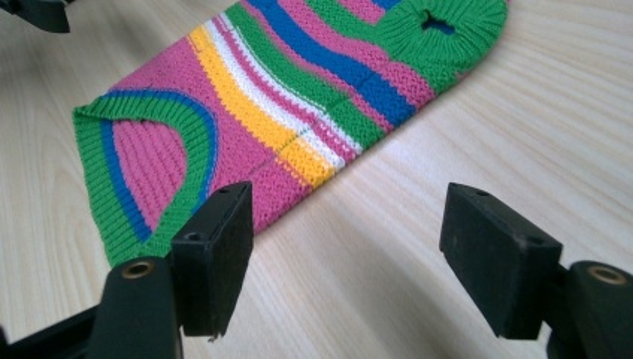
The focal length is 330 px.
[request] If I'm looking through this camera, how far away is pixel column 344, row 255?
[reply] 14.2 centimeters
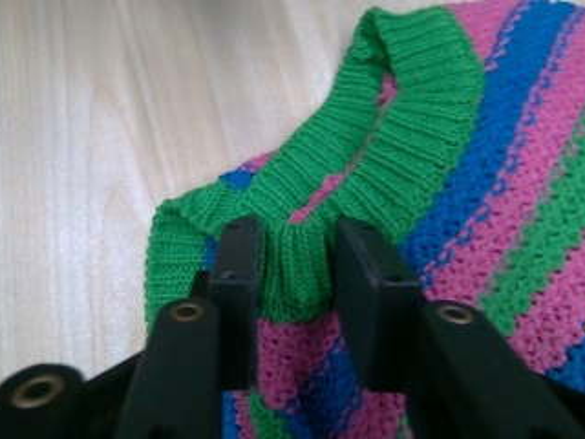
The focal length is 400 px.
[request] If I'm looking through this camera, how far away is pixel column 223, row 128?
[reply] 13.1 centimeters
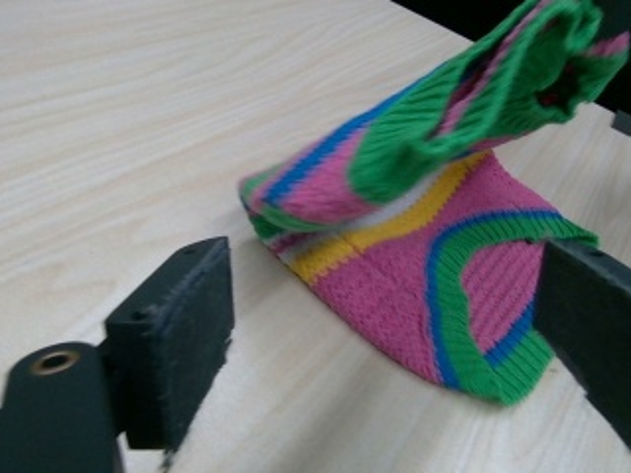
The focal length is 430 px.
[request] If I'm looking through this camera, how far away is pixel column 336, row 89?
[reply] 32.8 centimeters
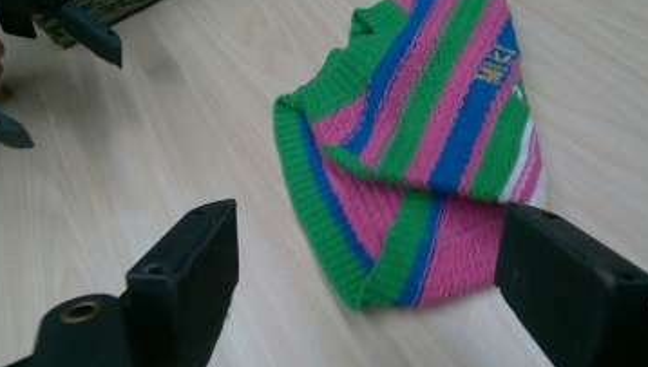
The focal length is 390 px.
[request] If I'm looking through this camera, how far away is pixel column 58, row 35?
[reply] 33.2 centimeters
